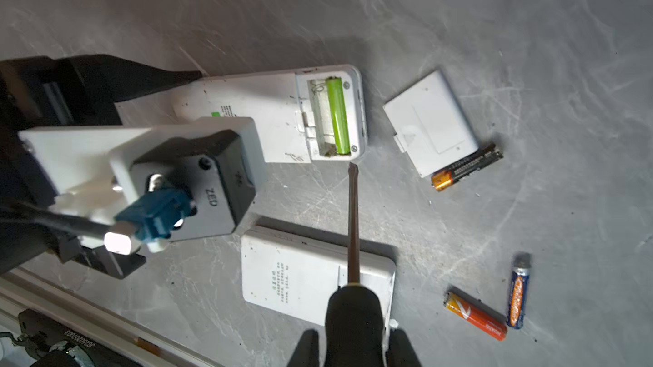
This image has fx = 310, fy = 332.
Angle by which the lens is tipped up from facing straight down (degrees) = 29
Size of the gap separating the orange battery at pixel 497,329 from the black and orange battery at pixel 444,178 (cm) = 7.1
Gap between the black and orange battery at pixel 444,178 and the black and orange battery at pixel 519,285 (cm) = 6.1
